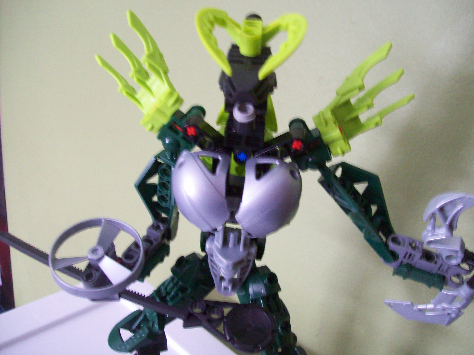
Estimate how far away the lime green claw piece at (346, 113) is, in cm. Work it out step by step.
Edges: (321, 136), (402, 69)
Real span ~ 4.5 cm
Span in pixels = sqrt((402 - 321)**2 + (136 - 69)**2) = 105 px
Focal length ~ 490 px
Distance = focal length * real span / span in pixels = 490 * 4.5 / 105 = 21.0 cm
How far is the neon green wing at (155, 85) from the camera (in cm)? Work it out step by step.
Edges: (110, 34), (170, 118)
Real span ~ 5.1 cm
Span in pixels = sqrt((170 - 110)**2 + (118 - 34)**2) = 103 px
Distance = focal length * real span / span in pixels = 490 * 5.1 / 103 = 24.3 cm
